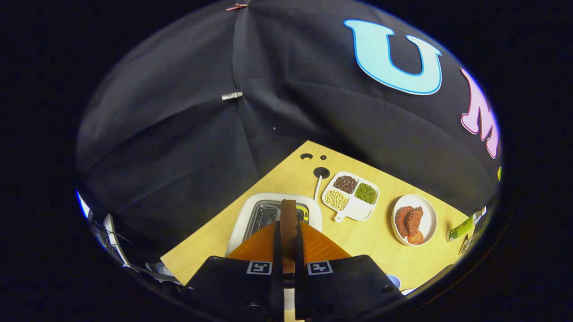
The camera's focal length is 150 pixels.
Depth to pixel (323,252), please. (Unit: centimetres) Reply in plain English.
=> By my estimate, pixel (323,252) is 8.2 cm from the camera.
camera to pixel (409,211) distance pls
(Unit: centimetres) Reply in plain English.
=> From where the picture was taken, pixel (409,211) is about 30.8 cm away.
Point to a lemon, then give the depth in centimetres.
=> I can't tell, because I don't see any lemon.
Is the pale wood-grain table seen at (367,237) farther from the camera than pixel (311,106), or is it the other way around? Reply in plain English.
=> From the camera's viewpoint, the farther of the pale wood-grain table seen at (367,237) and pixel (311,106) is pixel (311,106).
